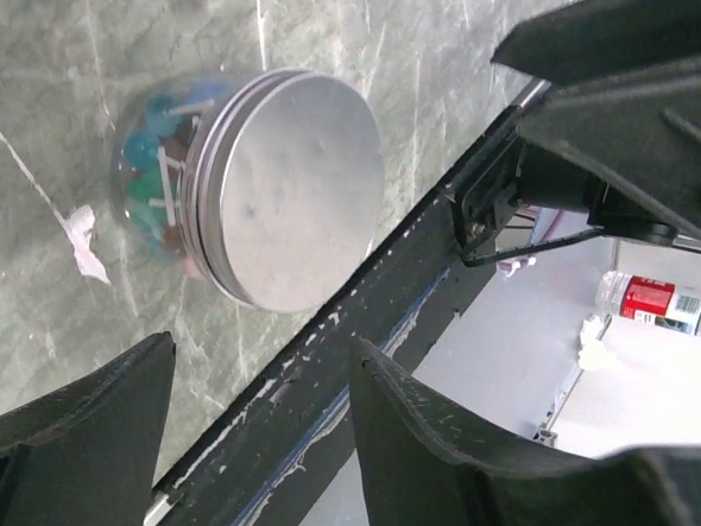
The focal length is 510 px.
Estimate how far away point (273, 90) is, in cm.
15.0
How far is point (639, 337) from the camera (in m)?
0.81
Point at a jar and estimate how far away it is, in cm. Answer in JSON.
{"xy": [248, 157], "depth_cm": 15.0}
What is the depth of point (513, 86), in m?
0.40
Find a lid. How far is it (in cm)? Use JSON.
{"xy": [290, 169], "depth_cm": 16.3}
